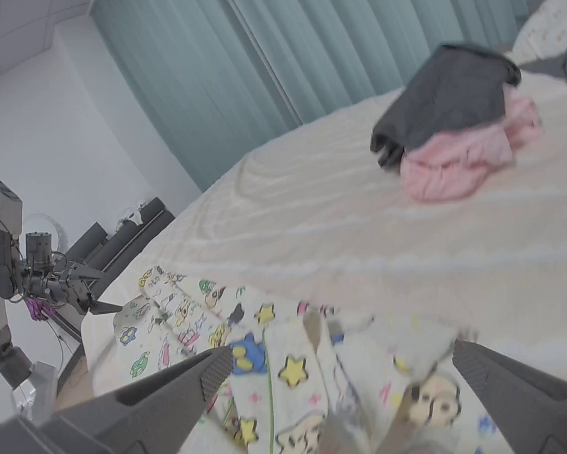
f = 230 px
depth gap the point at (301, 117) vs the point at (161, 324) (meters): 1.27
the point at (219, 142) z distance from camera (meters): 2.11
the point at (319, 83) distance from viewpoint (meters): 1.38
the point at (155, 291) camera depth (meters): 0.44
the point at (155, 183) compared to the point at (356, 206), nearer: point at (356, 206)
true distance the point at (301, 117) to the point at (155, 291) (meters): 1.52
